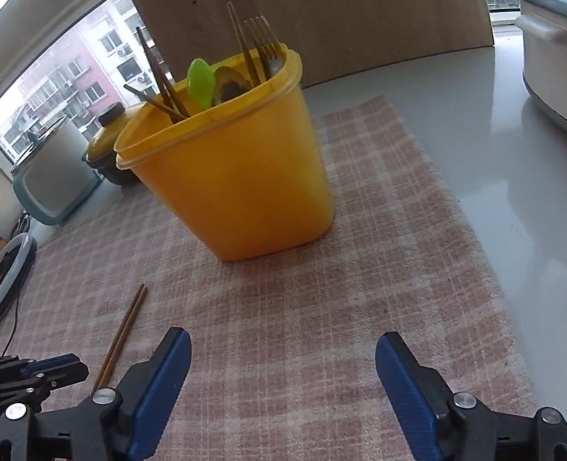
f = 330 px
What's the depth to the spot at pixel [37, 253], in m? 0.512 meters or so.
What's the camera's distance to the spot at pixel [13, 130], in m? Its depth is about 0.617 meters.
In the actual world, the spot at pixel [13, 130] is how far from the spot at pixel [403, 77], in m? My estimate is 0.915 meters.
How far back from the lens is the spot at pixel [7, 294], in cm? Looks like 42.5 centimeters.
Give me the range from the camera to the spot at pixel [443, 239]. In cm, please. I'd say 22.8 centimeters.
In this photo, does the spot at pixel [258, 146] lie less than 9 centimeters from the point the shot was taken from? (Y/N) N
